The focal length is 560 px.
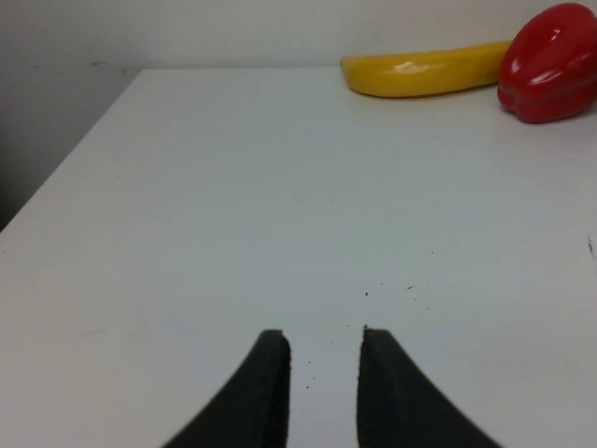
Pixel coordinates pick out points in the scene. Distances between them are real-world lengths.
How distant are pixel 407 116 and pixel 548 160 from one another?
0.119m

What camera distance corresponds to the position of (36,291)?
338 mm

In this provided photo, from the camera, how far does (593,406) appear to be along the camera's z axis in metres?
0.254

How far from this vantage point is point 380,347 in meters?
0.105

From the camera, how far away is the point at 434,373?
10.77 inches

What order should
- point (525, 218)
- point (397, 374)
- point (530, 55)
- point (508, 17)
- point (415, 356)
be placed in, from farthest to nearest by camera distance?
point (508, 17)
point (530, 55)
point (525, 218)
point (415, 356)
point (397, 374)

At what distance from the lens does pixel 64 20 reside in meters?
0.556

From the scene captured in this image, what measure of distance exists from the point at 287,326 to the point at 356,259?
65 millimetres

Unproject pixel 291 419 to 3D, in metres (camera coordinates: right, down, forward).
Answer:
(-0.003, 0.091, 0.261)

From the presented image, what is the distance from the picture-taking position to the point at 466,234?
0.351 meters

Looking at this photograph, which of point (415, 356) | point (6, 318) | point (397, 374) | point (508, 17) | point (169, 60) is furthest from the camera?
point (169, 60)

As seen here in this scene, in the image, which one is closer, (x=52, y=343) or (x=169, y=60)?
(x=52, y=343)

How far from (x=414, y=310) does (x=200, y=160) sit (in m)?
0.216

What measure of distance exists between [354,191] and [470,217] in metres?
0.081

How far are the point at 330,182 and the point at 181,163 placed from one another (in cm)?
12.0

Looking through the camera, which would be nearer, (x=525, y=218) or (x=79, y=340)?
(x=79, y=340)

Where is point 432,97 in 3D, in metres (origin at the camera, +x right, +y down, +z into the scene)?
(0.118, -0.112, 0.495)

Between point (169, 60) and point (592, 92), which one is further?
point (169, 60)

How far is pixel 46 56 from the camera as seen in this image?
0.585 metres

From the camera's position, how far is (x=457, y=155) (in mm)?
422

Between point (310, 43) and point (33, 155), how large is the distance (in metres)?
0.361

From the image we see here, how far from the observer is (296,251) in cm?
34.9

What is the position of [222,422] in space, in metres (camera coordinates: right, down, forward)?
(-0.011, 0.028, 0.079)
